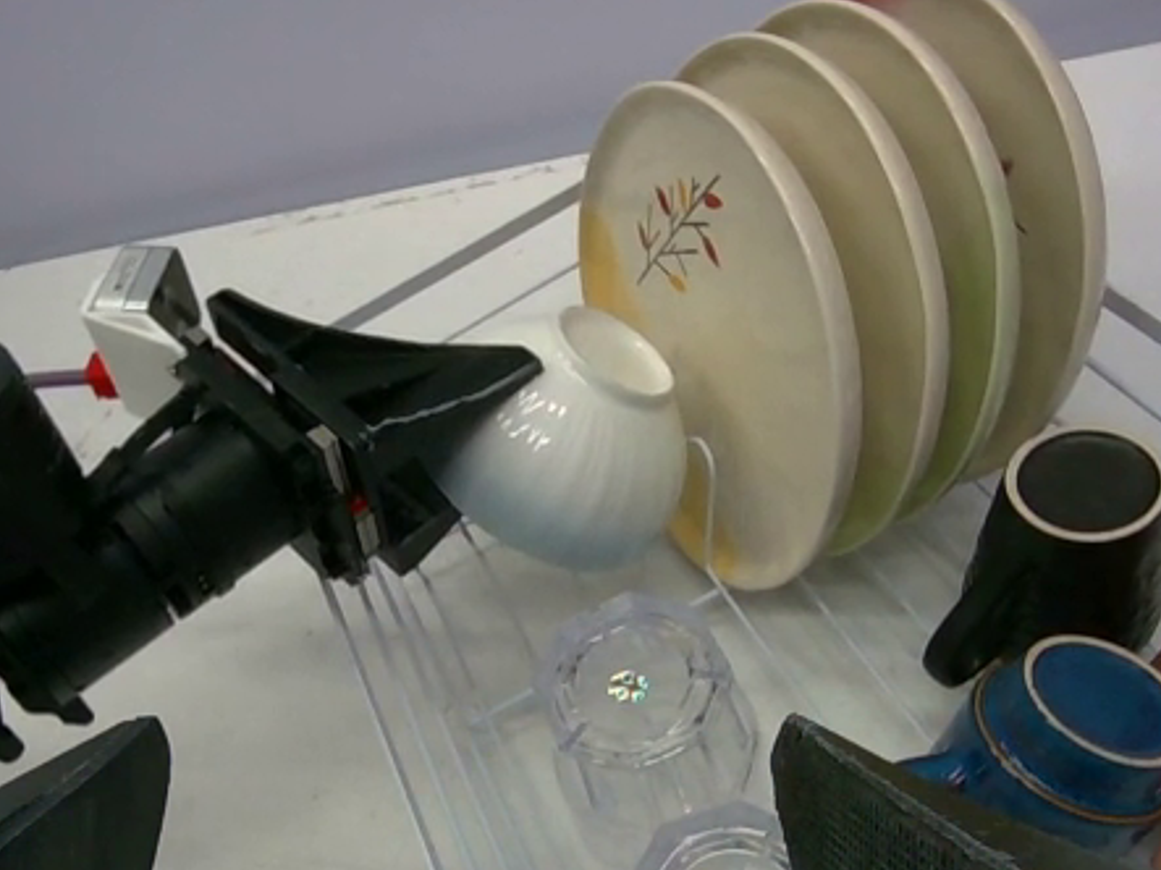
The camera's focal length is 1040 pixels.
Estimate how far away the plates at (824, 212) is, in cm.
36.8
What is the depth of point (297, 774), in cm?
51.5
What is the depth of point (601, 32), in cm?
68.3
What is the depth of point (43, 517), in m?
0.309
